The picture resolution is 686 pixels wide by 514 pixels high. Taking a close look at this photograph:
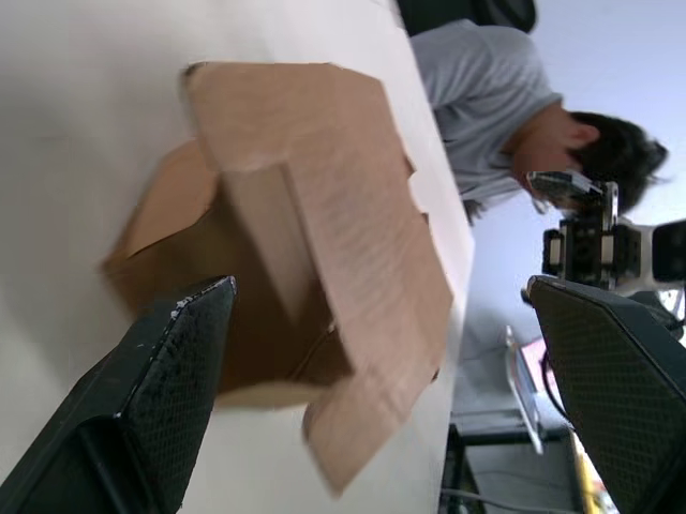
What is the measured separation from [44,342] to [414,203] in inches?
5.78

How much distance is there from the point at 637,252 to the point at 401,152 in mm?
218

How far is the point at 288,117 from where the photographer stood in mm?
112

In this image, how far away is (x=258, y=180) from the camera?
0.329ft

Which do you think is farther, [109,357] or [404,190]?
[404,190]

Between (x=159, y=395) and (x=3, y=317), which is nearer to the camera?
(x=159, y=395)

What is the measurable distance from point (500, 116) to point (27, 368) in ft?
3.289

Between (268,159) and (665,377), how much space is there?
0.087 metres

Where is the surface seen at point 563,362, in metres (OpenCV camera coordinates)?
(0.047, 0.023, 0.089)

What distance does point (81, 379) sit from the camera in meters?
0.063

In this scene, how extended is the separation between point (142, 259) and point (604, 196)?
33.0 cm

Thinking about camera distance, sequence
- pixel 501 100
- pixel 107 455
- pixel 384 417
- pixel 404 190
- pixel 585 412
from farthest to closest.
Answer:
pixel 501 100
pixel 404 190
pixel 384 417
pixel 585 412
pixel 107 455

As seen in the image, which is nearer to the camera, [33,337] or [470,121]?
[33,337]

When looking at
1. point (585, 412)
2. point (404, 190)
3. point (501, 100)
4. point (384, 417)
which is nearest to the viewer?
point (585, 412)

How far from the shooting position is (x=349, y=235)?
129 mm

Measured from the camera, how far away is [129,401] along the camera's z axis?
5.7 cm

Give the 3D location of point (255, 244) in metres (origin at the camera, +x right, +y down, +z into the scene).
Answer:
(-0.022, -0.003, 0.104)

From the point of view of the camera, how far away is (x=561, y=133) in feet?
2.955

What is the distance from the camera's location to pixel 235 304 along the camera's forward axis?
114 mm

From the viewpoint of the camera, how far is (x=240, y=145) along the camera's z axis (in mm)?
96

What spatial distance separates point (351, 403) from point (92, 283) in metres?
0.076

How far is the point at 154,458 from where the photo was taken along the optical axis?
0.062 m

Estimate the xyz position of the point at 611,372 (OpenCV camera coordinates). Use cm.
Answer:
(4.5, 2.0, 7.0)
